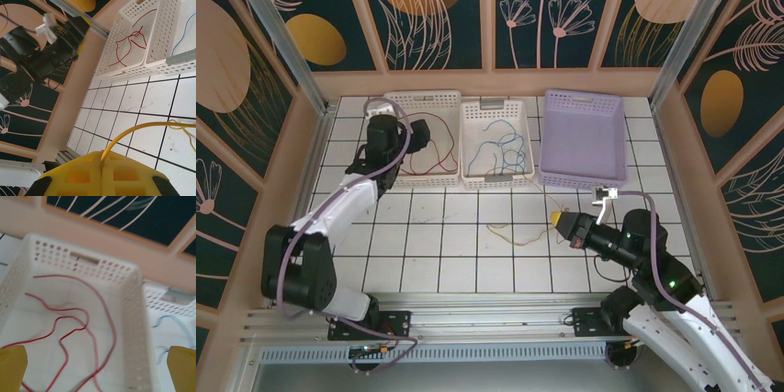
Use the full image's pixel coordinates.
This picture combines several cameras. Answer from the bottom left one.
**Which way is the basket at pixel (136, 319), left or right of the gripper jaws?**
right

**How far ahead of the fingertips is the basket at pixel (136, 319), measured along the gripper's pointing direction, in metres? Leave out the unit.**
0.194

